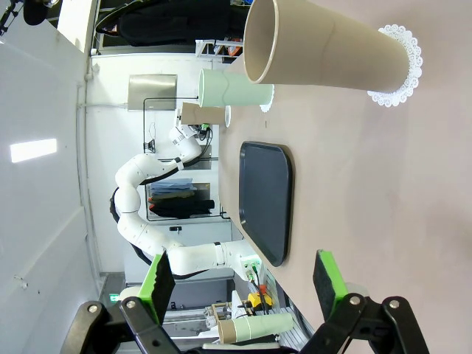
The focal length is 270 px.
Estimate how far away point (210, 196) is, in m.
4.472
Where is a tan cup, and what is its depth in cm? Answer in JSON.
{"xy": [299, 43], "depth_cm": 17.7}
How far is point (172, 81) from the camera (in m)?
4.008
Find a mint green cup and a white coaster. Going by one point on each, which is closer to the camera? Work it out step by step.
Mint green cup: at (222, 88), depth ≈ 54.2 cm
White coaster: at (395, 31), depth ≈ 22.4 cm
Depths: 22.4 < 54.2
Closer: white coaster
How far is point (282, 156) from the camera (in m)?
0.537
